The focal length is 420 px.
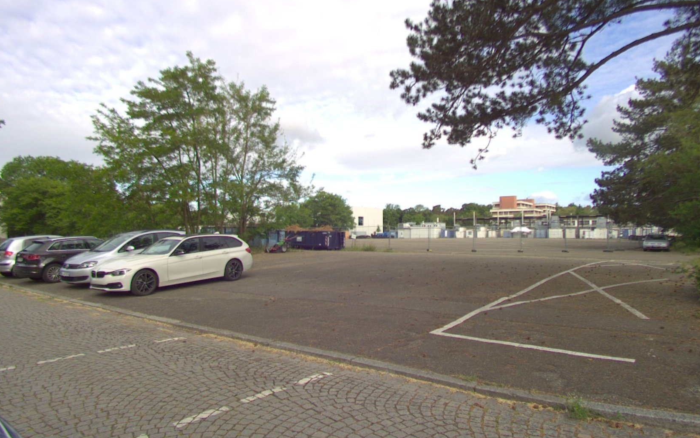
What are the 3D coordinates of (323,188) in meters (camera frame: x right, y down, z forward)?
(-1.64, -1.81, 25.61)

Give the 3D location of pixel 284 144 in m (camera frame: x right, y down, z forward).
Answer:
(-4.34, -4.80, 28.24)

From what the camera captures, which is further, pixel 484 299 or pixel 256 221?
pixel 256 221

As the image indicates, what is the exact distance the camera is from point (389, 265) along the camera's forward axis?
16.5 meters

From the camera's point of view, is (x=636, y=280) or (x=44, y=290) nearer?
(x=636, y=280)

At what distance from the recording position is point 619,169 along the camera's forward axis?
42784 mm

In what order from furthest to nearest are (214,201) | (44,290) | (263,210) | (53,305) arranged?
(263,210) → (214,201) → (44,290) → (53,305)

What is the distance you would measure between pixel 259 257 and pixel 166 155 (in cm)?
687

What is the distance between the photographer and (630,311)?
7289 mm

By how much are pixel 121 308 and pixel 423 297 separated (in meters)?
6.63

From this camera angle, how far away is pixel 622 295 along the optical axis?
28.8ft

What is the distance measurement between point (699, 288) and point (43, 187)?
8623 cm

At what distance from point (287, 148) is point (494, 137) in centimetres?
1720

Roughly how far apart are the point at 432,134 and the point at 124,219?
15027mm

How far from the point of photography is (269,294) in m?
10.2

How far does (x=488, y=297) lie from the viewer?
29.6 ft

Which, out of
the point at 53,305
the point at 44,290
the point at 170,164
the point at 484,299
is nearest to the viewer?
the point at 484,299

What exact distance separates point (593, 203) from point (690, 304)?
38861mm

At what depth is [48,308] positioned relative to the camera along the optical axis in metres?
9.02

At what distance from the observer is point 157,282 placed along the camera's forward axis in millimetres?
10809

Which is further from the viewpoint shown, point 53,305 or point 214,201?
point 214,201

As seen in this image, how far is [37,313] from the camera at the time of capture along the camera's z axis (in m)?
8.39

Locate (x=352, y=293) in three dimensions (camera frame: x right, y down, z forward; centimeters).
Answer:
(5, 173, 1012)
